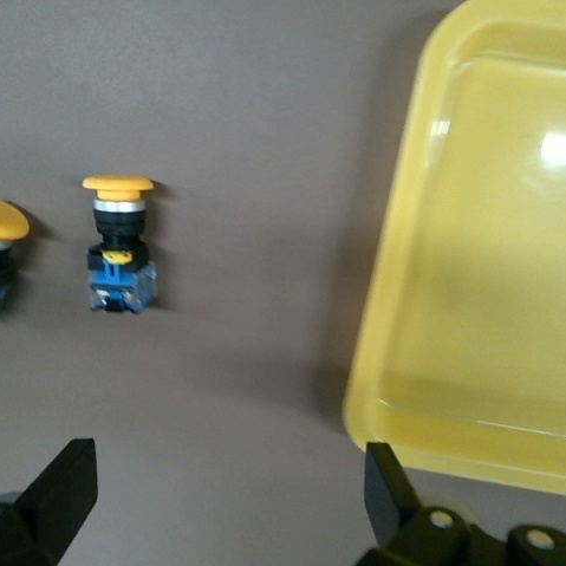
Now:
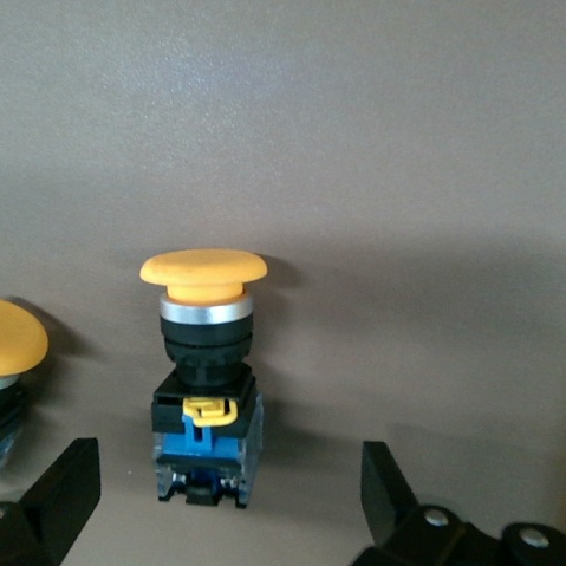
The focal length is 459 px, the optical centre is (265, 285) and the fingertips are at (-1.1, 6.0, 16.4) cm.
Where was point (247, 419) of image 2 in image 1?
[139, 265]
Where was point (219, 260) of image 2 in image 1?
[126, 178]
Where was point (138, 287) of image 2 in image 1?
[83, 196]
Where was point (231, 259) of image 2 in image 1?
[133, 178]
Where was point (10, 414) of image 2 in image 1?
[4, 270]
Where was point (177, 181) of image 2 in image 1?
[107, 135]
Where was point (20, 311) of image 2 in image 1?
[12, 208]
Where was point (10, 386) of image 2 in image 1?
[6, 250]
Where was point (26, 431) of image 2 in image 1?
[12, 287]
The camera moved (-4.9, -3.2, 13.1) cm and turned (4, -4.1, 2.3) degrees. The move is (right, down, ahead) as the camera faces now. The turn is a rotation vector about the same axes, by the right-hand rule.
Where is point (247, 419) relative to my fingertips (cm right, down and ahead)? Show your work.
Same point in image 1: (139, 265)
Lens distortion: small
Corrected for the turn = (139, 265) rotated by (-4, 4.1, -2.3) degrees = (174, 301)
Parallax in y = 301 - 419 = -118 px
Pixels from centre = 301 - 285 = 16 px
Depth = (focal length * move down - pixels from centre * move ahead) / parallax = (459 * (-3.2) - 16 * 13.1) / (-118) = (-1468.8 - 209.6) / (-118) = -1678.4 / (-118) = 14.2 cm
Right of the camera = (x - centre x) * depth / focal length = (247 - 265) * 14.2 / 459 = -0.6 cm
Down from the camera = (y - centre y) * depth / focal length = (419 - 285) * 14.2 / 459 = 4.1 cm
From the fingertips = (right, down, depth) - fingertips = (-0.6, 4.1, 14.2) - (-1.1, 6.0, 16.4) = (0.5, -1.9, -2.2) cm
Would the fingertips close on that exact spot? no
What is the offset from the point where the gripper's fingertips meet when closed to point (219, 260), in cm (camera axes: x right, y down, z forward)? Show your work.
Same point in image 1: (126, 178)
Lens distortion: small
Corrected for the turn = (126, 178) rotated by (-4, 4.1, -2.3) degrees = (159, 218)
Parallax in x = 159 - 219 = -60 px
Pixels from centre = 159 - 265 = -106 px
Depth = (focal length * move right - pixels from centre * move ahead) / parallax = (459 * (-4.9) - (-106) * 13.1) / (-60) = (-2249.1 - (-1388.6)) / (-60) = -860.5 / (-60) = 14.3 cm
Right of the camera = (x - centre x) * depth / focal length = (219 - 265) * 14.3 / 459 = -1.4 cm
Down from the camera = (y - centre y) * depth / focal length = (260 - 285) * 14.3 / 459 = -0.8 cm
From the fingertips = (right, down, depth) - fingertips = (-1.4, -0.8, 14.3) - (-1.1, 6.0, 16.4) = (-0.3, -6.8, -2.1) cm
Would the fingertips close on that exact spot? no
